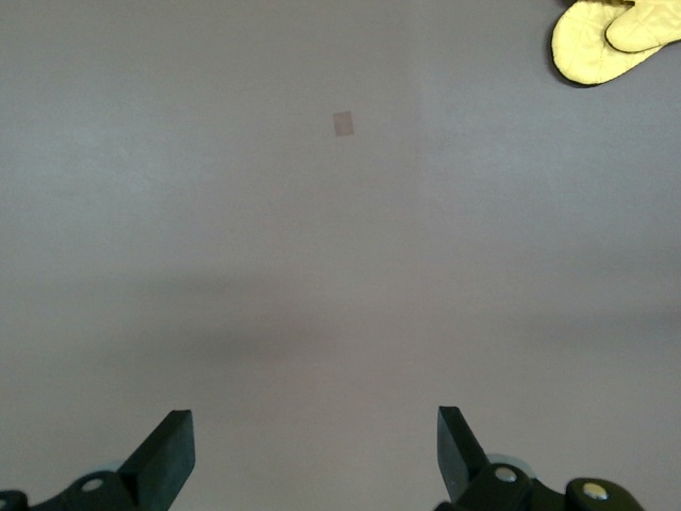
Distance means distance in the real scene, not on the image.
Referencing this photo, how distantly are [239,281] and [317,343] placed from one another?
0.135m

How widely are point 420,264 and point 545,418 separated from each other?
0.919 ft

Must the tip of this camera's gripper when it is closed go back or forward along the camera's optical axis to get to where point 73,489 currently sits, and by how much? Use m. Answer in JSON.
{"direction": "back", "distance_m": 0.061}

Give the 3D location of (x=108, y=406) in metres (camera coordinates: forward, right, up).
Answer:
(0.595, -0.343, -0.212)

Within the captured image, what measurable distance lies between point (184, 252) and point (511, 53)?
0.493 metres

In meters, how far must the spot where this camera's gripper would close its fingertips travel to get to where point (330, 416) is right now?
0.447

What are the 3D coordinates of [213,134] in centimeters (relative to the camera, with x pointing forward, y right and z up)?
(53.5, -17.0, 16.3)

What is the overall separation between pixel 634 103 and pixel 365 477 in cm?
61.2

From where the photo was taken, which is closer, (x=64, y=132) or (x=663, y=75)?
(x=663, y=75)

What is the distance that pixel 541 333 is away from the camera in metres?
0.553

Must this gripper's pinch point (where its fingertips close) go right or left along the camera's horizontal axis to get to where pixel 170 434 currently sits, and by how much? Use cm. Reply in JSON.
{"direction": "left", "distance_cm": 4.5}

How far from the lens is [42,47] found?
1.735 feet

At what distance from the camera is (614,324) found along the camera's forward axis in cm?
54.7

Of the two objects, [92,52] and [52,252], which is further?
[52,252]

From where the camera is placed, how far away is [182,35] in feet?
1.707

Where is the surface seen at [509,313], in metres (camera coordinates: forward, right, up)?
(0.551, 0.221, -0.071)

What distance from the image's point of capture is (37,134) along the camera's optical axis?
1.787ft

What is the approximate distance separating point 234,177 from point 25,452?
20.52 inches

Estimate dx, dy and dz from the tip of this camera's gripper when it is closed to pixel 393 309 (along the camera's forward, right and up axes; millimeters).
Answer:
(392, 77, -4)

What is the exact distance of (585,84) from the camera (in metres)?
0.507

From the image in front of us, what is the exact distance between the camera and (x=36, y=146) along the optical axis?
0.547 metres

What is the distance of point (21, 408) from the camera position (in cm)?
60.1

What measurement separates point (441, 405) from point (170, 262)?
42.1 cm

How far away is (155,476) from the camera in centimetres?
12.1
